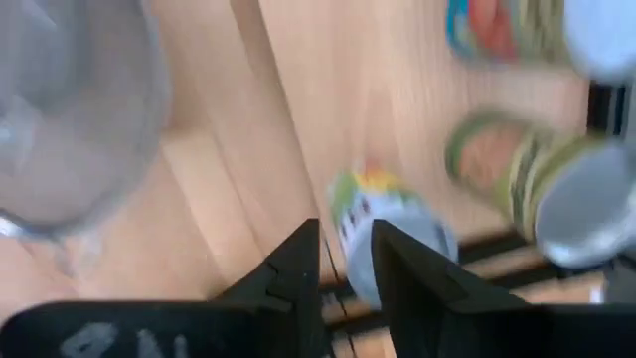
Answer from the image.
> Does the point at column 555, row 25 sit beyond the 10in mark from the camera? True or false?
False.
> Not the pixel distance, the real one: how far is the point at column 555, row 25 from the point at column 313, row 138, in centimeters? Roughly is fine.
About 15cm apart.
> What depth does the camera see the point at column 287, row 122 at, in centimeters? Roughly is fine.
27cm or so.
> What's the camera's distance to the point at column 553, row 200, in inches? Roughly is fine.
Maybe 6in.
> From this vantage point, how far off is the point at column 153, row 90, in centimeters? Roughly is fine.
About 17cm from the camera.
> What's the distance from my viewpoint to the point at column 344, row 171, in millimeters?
The depth is 245mm.
